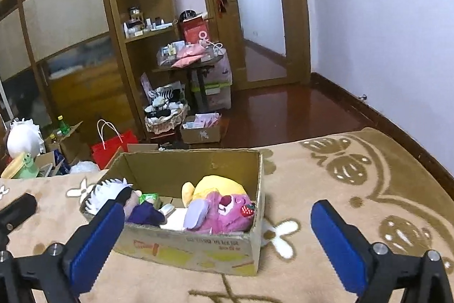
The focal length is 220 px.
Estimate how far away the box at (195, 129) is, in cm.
131.4
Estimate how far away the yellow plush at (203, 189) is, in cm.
32.6
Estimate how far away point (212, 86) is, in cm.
155.5
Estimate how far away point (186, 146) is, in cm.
121.4
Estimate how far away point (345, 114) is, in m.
1.503
